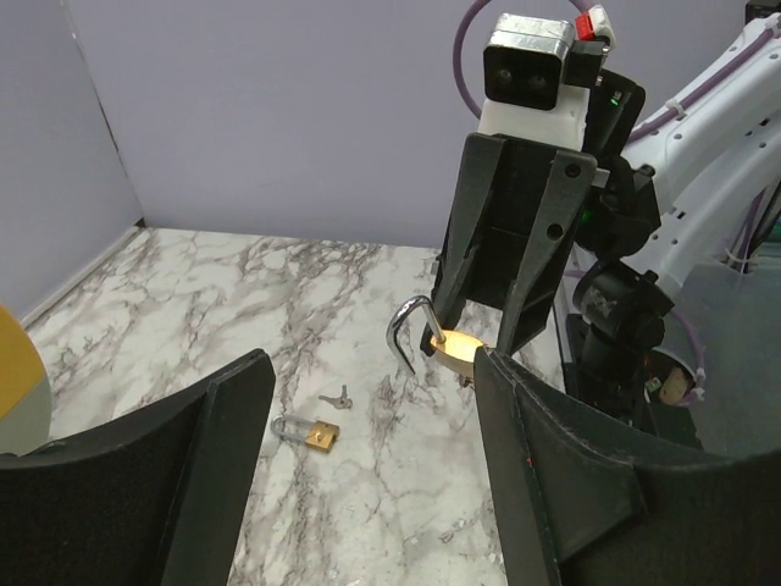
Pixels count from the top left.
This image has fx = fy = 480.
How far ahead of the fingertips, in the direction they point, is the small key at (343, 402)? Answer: About 17.7 cm
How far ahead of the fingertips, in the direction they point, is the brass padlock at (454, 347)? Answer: About 4.5 cm
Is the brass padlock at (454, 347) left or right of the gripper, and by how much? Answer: Right by 3.5 cm
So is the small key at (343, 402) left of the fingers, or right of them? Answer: Left
